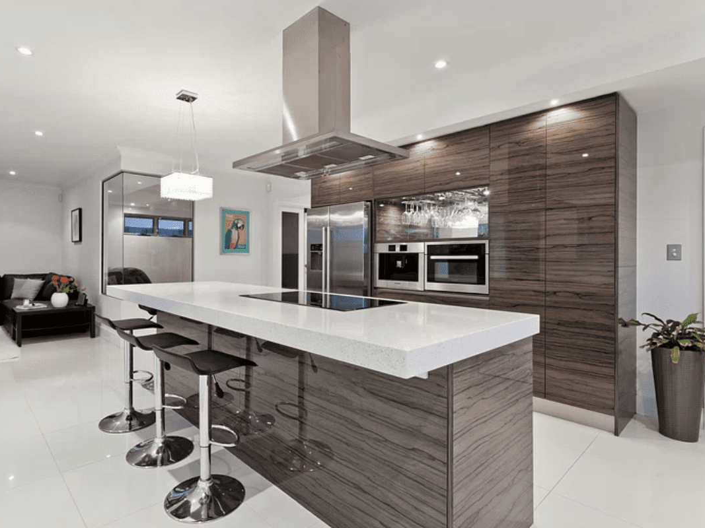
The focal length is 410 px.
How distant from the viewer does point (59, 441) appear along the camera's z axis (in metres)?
2.67

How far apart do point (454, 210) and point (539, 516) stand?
2477 mm

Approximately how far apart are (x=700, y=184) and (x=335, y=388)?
9.89ft

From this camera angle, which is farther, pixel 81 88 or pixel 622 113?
pixel 81 88

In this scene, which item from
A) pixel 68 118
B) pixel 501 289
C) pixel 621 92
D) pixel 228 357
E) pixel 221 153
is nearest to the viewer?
pixel 228 357

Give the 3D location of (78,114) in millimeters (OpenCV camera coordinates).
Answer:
(-2671, -1458, 3968)

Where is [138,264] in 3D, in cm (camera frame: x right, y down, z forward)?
(-284, 0, 539)

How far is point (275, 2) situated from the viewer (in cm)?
220

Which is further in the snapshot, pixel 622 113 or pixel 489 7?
pixel 622 113

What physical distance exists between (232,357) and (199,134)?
3.44 m

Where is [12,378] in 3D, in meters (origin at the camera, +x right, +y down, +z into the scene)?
(-3.40, 1.15, 4.07)

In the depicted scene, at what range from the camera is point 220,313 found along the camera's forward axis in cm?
194

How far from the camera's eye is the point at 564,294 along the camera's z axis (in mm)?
2961

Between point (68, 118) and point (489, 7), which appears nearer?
point (489, 7)

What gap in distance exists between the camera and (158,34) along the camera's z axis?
2519 millimetres

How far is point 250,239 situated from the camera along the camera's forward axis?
6.66 metres

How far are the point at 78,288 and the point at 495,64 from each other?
6470mm

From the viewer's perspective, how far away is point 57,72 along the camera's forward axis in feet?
10.0

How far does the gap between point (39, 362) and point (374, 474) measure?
15.8 feet

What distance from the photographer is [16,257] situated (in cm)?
726

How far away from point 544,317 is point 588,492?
1.27m

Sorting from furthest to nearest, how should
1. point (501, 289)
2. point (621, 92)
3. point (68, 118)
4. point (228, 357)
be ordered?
1. point (68, 118)
2. point (501, 289)
3. point (621, 92)
4. point (228, 357)

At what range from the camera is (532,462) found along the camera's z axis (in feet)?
5.92
